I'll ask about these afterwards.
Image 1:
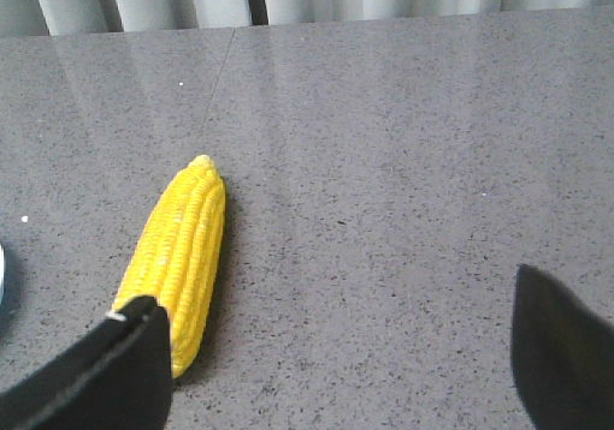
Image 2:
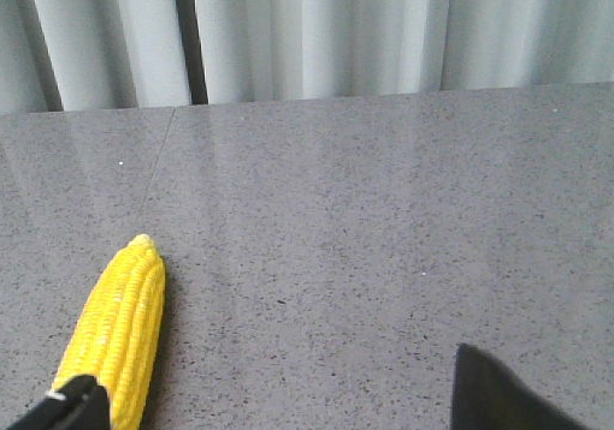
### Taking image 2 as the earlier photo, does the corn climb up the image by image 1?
yes

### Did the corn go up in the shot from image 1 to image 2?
no

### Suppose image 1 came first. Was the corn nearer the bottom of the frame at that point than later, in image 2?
no

